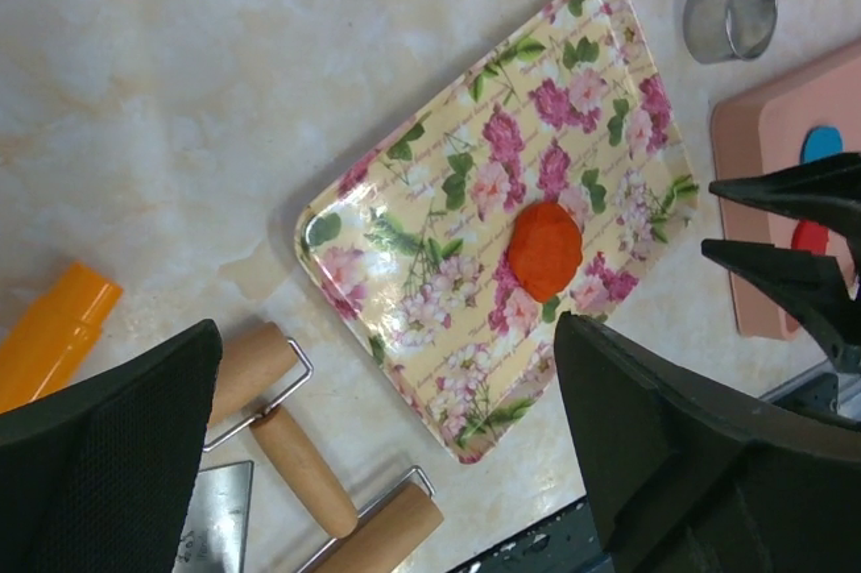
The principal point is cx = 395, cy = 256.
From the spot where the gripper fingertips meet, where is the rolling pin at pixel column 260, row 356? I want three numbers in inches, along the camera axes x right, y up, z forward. [-2.7, -1.2, 5.3]
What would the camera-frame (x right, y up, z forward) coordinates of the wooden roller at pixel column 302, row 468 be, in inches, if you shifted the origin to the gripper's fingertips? [-2.0, -3.7, 6.2]
